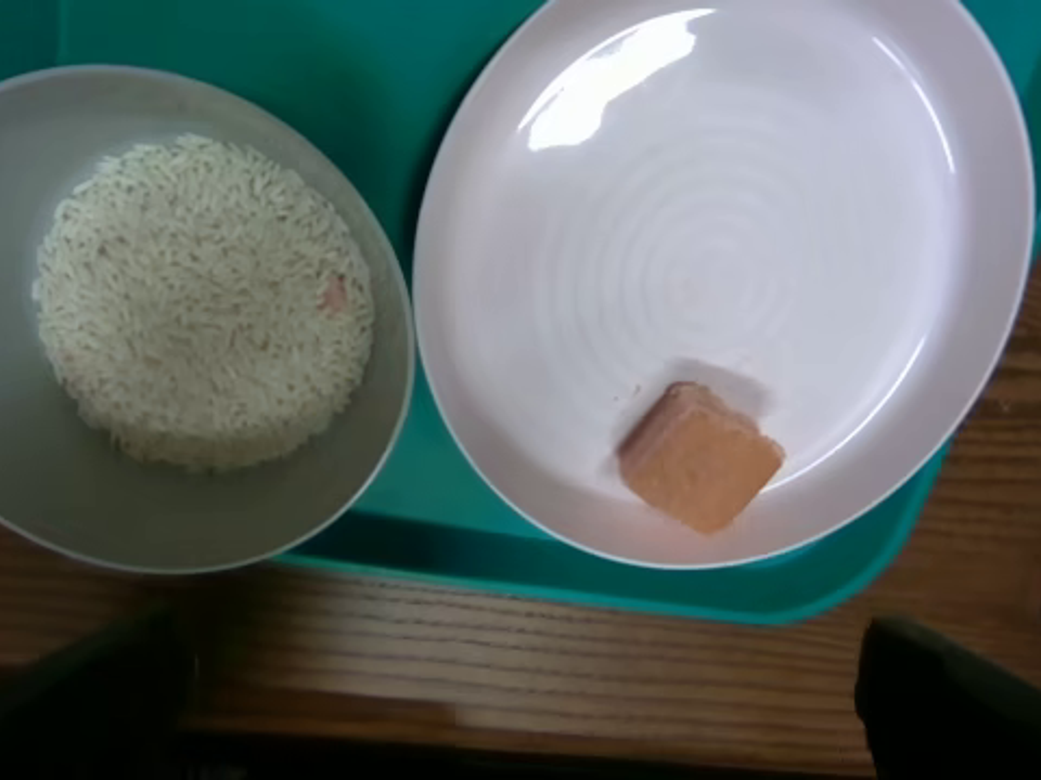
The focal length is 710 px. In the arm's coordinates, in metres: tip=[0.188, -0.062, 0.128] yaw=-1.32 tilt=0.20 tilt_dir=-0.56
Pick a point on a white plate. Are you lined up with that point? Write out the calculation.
White plate: pixel (729, 204)
Where the gripper would land: (462, 376)
Offset right in the image: about 0.083 m
Offset up in the image: about 0.050 m
Image right, in the arm's axes = (cos(yaw), sin(yaw)) = (cos(-1.32), sin(-1.32)) = (0.248, -0.969)
Image up, in the arm's axes = (-sin(yaw), cos(yaw)) = (0.969, 0.248)
Move = offset right * image right + offset up * image up = 0.083 * (0.248, -0.969) + 0.050 * (0.969, 0.248) = (0.069, -0.068) m
Goal = tip + move = (0.188, -0.062) + (0.069, -0.068) = (0.257, -0.130) m
Distance to move = sqrt(0.069^2 + (-0.068)^2) = 0.097 m
Lined up (within 0.02 m)? 0.097 >= 0.02, so no
